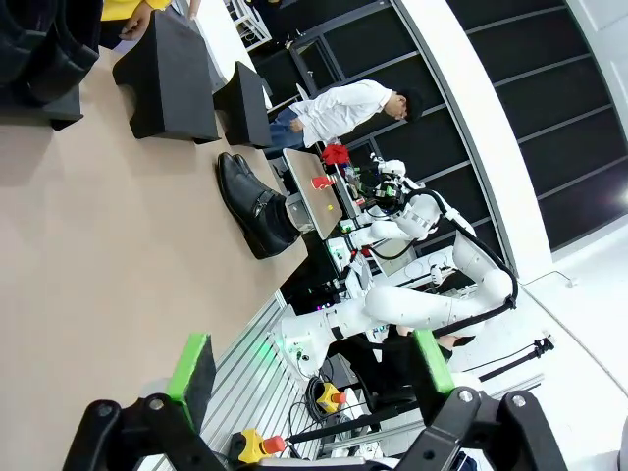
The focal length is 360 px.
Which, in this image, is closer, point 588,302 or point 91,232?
point 91,232

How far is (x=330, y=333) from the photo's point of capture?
1044 millimetres

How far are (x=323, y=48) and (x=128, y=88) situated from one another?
13.516 feet

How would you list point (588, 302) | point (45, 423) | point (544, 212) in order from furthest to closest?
1. point (544, 212)
2. point (588, 302)
3. point (45, 423)

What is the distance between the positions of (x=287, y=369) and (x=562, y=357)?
2.480m

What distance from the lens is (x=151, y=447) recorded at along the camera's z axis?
9.2 cm

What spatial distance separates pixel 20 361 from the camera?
22.9 cm

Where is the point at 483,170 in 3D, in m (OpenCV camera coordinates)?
(1.933, -0.805, 3.689)

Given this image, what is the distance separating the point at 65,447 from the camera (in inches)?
9.04

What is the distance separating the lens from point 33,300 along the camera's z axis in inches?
10.62

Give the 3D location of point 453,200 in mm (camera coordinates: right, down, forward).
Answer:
(1696, -486, 4061)

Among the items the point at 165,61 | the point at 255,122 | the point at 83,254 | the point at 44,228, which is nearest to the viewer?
the point at 44,228

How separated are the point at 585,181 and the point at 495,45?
1967 mm

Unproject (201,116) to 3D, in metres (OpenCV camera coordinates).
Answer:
(-0.224, -0.249, 0.660)

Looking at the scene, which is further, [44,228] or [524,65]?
[524,65]

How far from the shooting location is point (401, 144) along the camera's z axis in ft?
13.340

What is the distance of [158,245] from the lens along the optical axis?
50.4cm

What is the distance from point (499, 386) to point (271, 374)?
2.300 meters

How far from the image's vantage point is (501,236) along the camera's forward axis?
387.4 cm

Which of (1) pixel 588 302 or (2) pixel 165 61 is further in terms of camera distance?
(1) pixel 588 302

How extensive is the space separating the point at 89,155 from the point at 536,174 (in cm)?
434.2

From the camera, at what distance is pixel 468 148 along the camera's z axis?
3.793 metres

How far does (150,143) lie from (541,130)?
423.7cm
